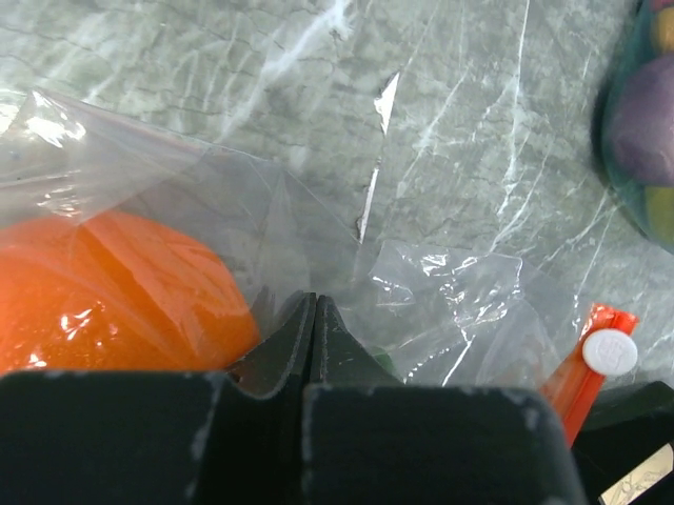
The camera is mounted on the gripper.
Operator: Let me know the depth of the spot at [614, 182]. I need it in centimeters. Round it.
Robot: It's 27 centimeters away.
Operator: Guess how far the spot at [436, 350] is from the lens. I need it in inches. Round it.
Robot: Around 9 inches.
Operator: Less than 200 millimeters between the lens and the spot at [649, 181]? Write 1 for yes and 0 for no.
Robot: 0
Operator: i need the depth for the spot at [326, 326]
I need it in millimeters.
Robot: Depth: 110 millimeters.
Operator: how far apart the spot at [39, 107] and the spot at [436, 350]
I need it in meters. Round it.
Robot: Approximately 0.20 meters.
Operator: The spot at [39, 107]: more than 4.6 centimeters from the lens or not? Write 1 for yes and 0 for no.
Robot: 1
